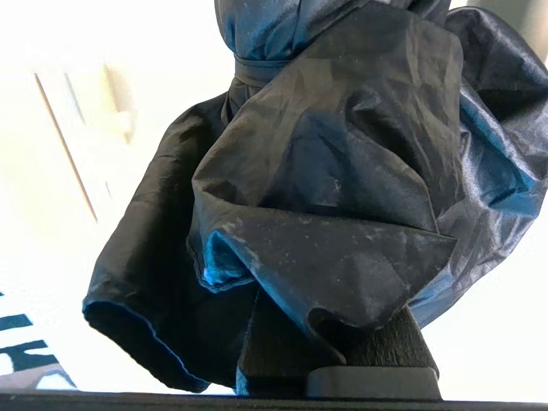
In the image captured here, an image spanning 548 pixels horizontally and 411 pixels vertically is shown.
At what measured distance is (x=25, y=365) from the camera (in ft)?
2.515

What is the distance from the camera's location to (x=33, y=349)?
2.446 ft

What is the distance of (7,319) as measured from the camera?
69.0cm

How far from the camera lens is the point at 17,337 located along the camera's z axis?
0.719m

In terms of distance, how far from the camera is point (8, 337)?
28.10 inches
